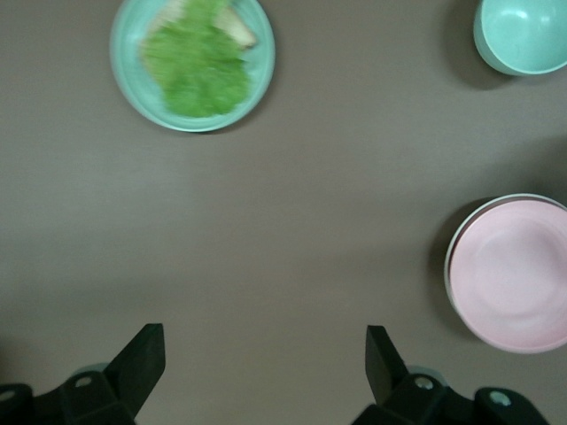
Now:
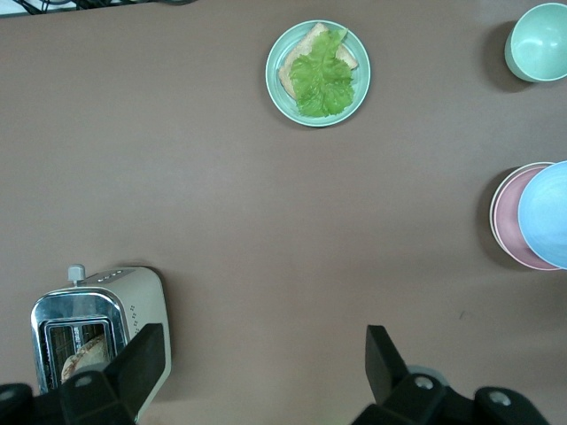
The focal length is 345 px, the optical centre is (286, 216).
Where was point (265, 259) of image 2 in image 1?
[123, 322]
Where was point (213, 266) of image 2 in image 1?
[49, 329]
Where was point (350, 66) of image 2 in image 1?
[241, 42]
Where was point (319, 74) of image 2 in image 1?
[192, 53]
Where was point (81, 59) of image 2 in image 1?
out of view
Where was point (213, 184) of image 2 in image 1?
[47, 212]
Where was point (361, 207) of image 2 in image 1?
[261, 251]
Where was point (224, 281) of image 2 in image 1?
[65, 351]
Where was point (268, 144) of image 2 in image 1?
[127, 156]
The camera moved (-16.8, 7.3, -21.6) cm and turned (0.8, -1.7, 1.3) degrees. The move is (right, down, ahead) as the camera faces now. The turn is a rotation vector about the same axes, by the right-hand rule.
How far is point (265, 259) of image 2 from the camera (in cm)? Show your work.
In image 1: (123, 322)
Lens distortion: small
With the camera's turn undone = (123, 322) rotated by (-0.8, 1.7, -1.3) degrees = (137, 329)
Shift in x = 137 - 265 = -128 px
Pixels from centre = 137 - 286 = -149 px
Depth = (focal length * move right - pixels from centre * move ahead) / shift = (345 * (-16.8) - (-149) * (-21.6)) / (-128) = (-5796 - 3218.4) / (-128) = -9014.4 / (-128) = 70.4 cm
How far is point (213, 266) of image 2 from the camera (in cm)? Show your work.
In image 1: (49, 329)
Lens distortion: small
With the camera's turn undone = (49, 329) rotated by (-0.8, 1.7, -1.3) degrees = (65, 337)
Shift in x = 65 - 213 = -148 px
Pixels from centre = 65 - 286 = -221 px
Depth = (focal length * move right - pixels from centre * move ahead) / shift = (345 * (-16.8) - (-221) * (-21.6)) / (-148) = (-5796 - 4773.6) / (-148) = -10569.6 / (-148) = 71.4 cm
